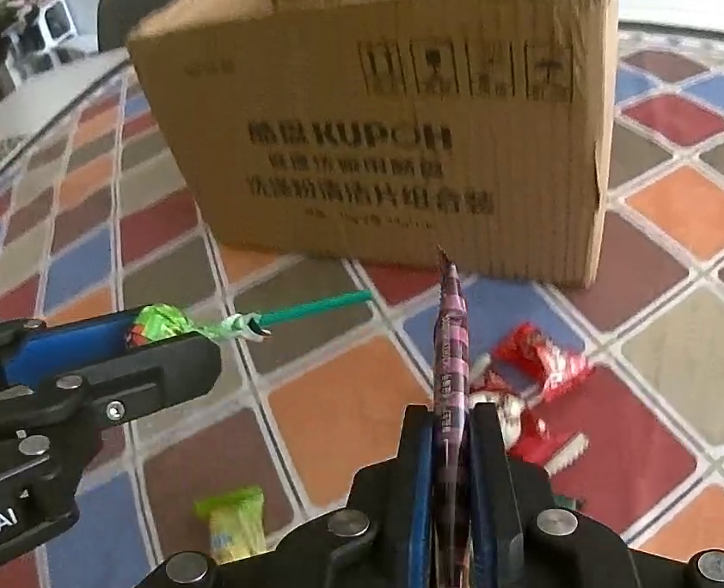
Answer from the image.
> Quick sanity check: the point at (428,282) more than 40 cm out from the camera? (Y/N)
N
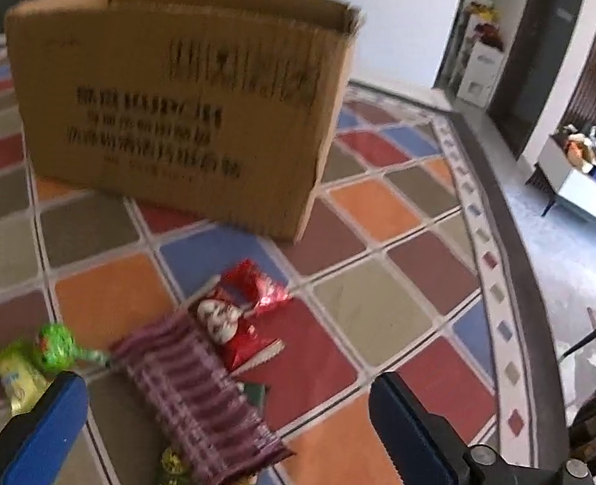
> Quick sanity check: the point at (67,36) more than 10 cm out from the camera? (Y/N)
Y
